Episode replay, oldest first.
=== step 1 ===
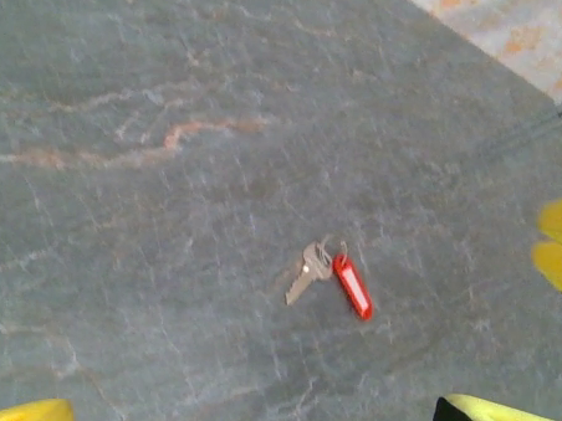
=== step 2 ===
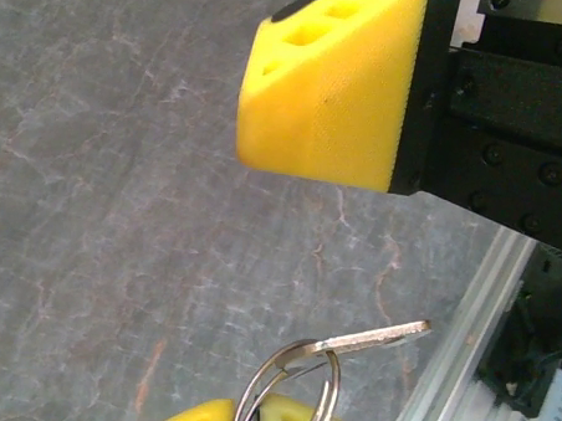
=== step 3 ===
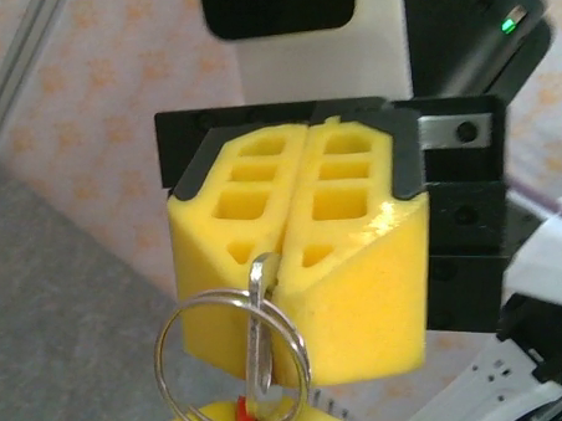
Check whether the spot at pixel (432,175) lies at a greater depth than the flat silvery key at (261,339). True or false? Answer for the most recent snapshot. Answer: True.
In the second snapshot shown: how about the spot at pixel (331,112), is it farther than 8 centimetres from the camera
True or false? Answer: True.
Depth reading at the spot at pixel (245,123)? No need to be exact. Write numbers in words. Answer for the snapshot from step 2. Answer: Ten centimetres.
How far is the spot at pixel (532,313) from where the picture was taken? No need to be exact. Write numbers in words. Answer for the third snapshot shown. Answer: Forty-four centimetres.
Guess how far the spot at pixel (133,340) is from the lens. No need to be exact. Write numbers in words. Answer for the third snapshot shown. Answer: Sixty-five centimetres.
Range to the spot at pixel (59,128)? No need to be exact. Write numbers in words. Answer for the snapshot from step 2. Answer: Thirty-nine centimetres.
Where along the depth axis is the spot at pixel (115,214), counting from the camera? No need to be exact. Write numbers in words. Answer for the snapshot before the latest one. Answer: Thirty-eight centimetres.
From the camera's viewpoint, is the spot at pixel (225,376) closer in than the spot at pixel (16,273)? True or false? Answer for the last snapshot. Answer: False.
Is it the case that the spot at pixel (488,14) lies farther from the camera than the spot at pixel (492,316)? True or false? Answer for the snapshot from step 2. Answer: False.
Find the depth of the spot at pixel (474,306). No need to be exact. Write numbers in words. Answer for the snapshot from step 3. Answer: Fourteen centimetres.
